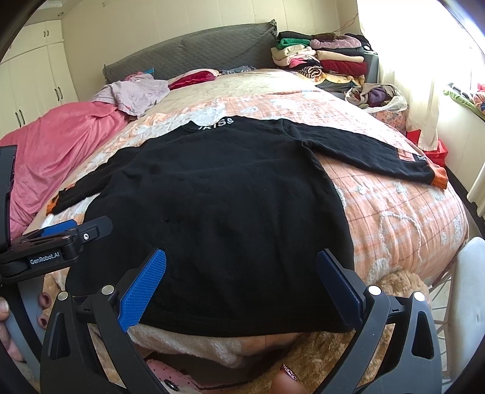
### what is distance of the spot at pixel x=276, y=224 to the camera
~21.9 centimeters

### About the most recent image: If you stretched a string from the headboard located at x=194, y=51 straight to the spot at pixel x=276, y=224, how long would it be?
~224.0 centimeters

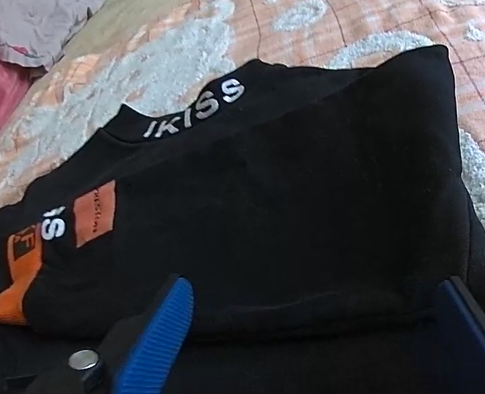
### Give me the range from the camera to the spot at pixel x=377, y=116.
~20.4 centimeters

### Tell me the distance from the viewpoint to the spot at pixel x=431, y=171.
~16.1 centimeters

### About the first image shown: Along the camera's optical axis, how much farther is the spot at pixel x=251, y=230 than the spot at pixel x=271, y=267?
~2.9 centimeters

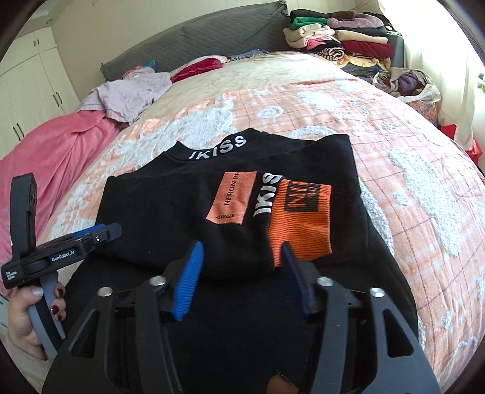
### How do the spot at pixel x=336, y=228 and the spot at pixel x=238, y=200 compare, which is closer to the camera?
the spot at pixel x=336, y=228

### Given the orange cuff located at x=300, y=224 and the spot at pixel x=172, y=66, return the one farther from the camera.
the spot at pixel x=172, y=66

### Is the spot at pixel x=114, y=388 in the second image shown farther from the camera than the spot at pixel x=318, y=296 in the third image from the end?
no

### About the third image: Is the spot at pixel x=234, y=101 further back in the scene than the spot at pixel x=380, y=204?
yes

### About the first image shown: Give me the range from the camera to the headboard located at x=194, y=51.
~156.5 centimeters

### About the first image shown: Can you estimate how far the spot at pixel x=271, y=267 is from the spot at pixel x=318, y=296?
~6.2 centimeters

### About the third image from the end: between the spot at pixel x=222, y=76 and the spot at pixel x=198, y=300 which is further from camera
the spot at pixel x=222, y=76

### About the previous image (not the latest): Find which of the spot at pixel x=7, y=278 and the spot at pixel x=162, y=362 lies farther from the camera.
the spot at pixel x=7, y=278

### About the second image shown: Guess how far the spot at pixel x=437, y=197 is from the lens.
~15.2 centimeters

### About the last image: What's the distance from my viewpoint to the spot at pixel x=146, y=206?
~21.7 centimeters

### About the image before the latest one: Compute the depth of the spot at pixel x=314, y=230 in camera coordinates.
~19.0 centimeters

